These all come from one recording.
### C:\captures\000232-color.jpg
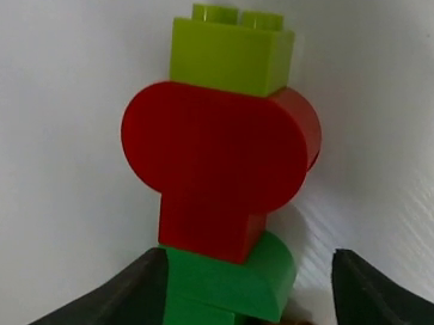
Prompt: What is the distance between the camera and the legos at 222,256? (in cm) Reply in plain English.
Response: Approximately 16.0 cm.

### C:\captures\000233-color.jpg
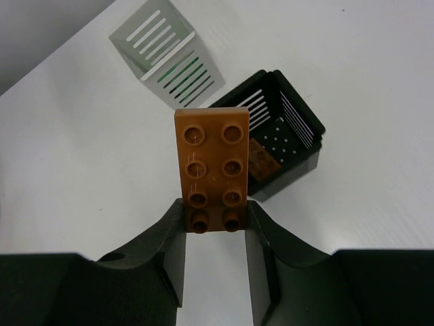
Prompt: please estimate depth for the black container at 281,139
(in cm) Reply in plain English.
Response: The black container at 281,139 sits about 31.4 cm away.

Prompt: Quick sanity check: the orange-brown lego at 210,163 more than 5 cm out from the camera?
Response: yep

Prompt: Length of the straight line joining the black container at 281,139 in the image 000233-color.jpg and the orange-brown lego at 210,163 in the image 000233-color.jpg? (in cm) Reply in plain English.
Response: ~21.0 cm

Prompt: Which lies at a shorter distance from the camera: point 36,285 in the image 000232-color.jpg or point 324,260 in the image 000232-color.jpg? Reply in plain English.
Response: Point 324,260 in the image 000232-color.jpg is closer to the camera.

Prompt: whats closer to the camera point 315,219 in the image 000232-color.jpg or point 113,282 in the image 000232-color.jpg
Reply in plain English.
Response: That's point 113,282 in the image 000232-color.jpg.

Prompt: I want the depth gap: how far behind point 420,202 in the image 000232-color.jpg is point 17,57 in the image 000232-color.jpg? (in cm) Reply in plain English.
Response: It's 4.0 cm deeper.

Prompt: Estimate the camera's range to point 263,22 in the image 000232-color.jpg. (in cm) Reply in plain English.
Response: Looks like 13.8 cm.

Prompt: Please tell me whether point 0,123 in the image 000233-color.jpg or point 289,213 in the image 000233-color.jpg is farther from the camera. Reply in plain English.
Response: Probably point 0,123 in the image 000233-color.jpg.

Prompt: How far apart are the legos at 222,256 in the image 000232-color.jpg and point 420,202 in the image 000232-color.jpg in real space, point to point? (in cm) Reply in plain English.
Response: The distance is about 7.3 cm.

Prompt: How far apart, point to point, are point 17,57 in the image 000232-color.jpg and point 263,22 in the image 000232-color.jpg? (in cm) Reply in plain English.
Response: About 11.6 cm, straight-line.

